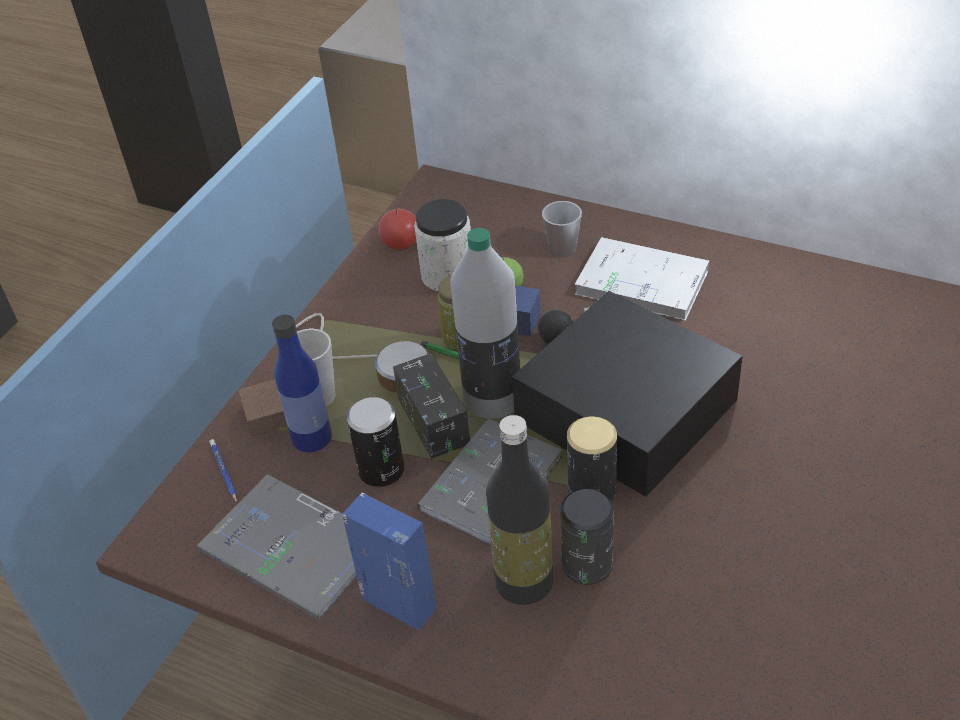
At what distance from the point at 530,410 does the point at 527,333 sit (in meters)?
0.205

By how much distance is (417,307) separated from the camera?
76.82 inches

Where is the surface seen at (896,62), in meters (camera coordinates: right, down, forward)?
(0.591, -0.423, 1.698)

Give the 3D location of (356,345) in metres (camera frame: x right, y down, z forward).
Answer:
(-0.196, -0.023, 1.895)

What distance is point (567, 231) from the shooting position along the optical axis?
1968 millimetres

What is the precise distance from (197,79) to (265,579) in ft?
5.546

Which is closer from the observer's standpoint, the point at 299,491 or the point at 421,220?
the point at 299,491

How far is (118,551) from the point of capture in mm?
1637

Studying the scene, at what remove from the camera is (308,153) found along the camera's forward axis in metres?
2.242

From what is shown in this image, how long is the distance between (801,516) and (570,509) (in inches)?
13.41

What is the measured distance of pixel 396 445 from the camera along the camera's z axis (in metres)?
1.648

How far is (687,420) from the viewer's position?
1634 millimetres

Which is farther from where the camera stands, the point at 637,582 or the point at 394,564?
the point at 637,582

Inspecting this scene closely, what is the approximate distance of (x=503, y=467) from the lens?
1388 mm

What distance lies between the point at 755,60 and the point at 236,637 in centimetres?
139.5

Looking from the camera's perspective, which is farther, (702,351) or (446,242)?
(446,242)

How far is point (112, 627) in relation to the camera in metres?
2.061
